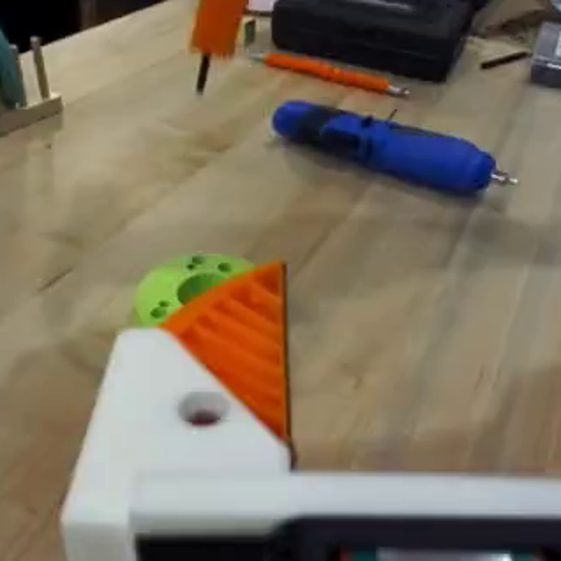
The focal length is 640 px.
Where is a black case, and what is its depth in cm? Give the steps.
Location: (380, 30)
Edge pixels: (274, 9), (463, 44)
Span in the image = √((463 − 274)² + (44 − 9)²) = 192 px
Physical span ≈ 23.7 cm
Distance from the camera = focal length × physical span / span in the image = 640 × 23.7 / 192 = 79.0 cm
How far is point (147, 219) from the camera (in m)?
0.498
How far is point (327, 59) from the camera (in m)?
0.818
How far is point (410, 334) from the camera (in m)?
0.417
